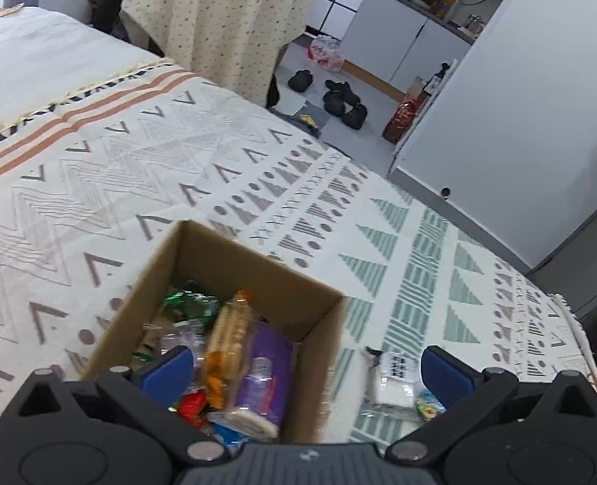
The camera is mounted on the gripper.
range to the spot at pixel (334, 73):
2236 millimeters
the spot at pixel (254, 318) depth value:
309 millimeters
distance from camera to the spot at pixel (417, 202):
619 millimeters
